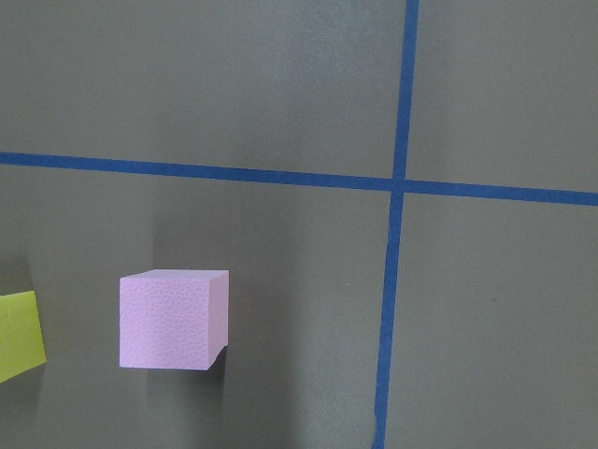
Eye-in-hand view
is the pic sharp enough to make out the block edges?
Yes, the block edges are clear enough to make out.

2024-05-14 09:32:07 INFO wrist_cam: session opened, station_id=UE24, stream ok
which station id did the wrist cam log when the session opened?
The station id logged was UE24.

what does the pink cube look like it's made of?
foam, by the look of it

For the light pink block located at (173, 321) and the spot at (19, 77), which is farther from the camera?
The spot at (19, 77)

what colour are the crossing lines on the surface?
blue

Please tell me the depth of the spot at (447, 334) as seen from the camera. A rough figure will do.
34 cm

